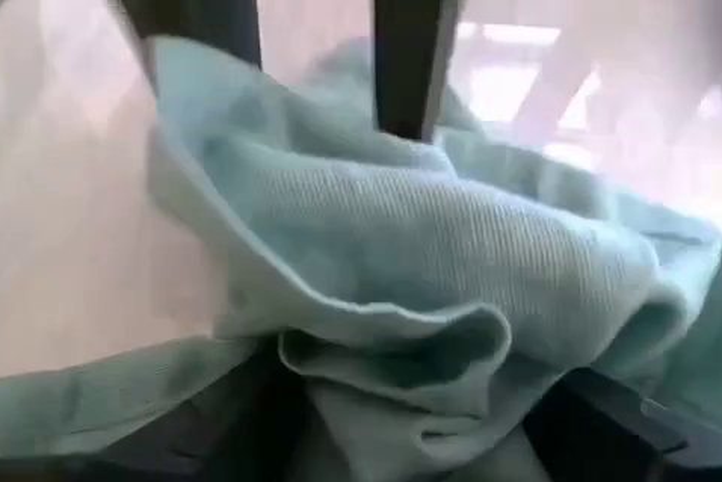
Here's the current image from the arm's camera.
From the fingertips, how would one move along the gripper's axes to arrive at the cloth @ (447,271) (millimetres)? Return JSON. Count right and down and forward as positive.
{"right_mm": 3, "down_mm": -31, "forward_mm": -28}
